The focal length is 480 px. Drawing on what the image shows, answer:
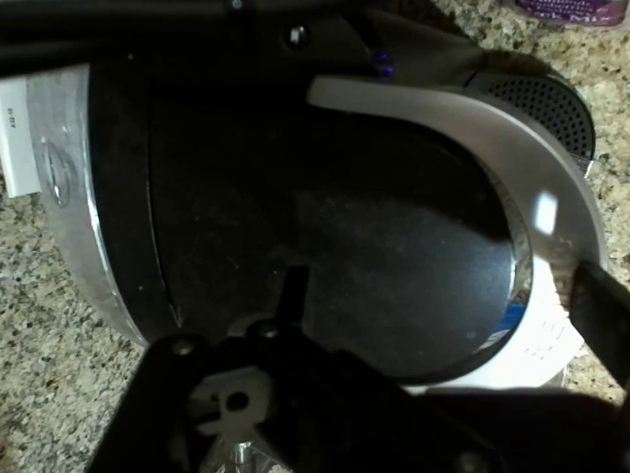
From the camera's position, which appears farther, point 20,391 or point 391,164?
point 20,391

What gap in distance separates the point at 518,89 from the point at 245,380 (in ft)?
1.187

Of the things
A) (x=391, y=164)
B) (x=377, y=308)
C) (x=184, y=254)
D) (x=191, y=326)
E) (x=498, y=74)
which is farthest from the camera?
(x=498, y=74)

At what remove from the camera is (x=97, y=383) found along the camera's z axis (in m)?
0.497

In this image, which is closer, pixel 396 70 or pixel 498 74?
pixel 396 70

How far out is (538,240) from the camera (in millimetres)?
152

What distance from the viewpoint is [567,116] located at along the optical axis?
0.370 m

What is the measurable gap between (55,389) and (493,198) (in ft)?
1.462

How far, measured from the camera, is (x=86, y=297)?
31.2 cm

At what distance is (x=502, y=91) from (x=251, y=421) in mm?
362

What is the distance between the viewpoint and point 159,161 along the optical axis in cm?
21.6

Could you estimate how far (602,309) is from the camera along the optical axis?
13.5 cm

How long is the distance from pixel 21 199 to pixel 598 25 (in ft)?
1.469

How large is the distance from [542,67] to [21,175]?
0.420 meters

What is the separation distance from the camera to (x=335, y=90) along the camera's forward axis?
0.561 feet

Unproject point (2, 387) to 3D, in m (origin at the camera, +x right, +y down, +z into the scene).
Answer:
(-0.250, 0.121, 0.410)

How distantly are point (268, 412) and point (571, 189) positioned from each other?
0.365ft

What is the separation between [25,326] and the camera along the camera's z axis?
1.360ft

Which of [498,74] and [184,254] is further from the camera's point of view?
[498,74]

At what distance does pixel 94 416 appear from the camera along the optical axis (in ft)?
1.657

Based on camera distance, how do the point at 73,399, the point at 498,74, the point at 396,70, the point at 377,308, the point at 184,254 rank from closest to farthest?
the point at 377,308
the point at 396,70
the point at 184,254
the point at 498,74
the point at 73,399

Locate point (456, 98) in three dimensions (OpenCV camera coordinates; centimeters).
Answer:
(4.6, -4.5, 15.4)

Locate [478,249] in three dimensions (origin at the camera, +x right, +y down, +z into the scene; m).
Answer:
(0.056, 0.004, 0.160)
